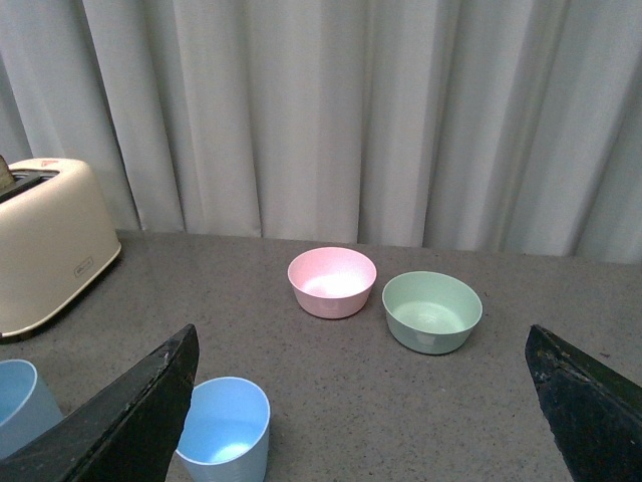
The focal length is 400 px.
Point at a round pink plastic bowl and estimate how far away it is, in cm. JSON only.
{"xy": [331, 278], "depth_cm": 59.3}
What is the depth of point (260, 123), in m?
0.620
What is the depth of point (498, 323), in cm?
51.3
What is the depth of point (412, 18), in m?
0.516
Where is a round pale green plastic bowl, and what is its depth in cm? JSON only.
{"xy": [433, 310], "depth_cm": 52.7}
